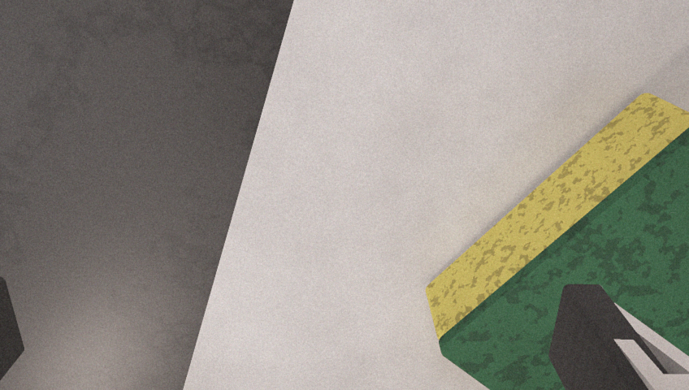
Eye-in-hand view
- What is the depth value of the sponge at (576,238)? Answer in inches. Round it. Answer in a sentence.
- The distance from the camera to the sponge at (576,238) is 6 inches.
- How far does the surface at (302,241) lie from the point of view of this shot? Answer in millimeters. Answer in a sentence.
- The surface at (302,241) sits 182 millimeters from the camera.
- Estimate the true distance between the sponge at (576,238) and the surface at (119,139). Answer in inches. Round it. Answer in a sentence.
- The distance separating the sponge at (576,238) and the surface at (119,139) is roughly 5 inches.
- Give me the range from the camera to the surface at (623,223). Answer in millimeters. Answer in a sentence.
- The surface at (623,223) lies at roughly 143 millimeters from the camera.
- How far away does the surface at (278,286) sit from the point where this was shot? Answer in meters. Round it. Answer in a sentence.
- In this image, the depth of the surface at (278,286) is roughly 0.19 meters.
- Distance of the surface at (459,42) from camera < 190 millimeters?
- yes
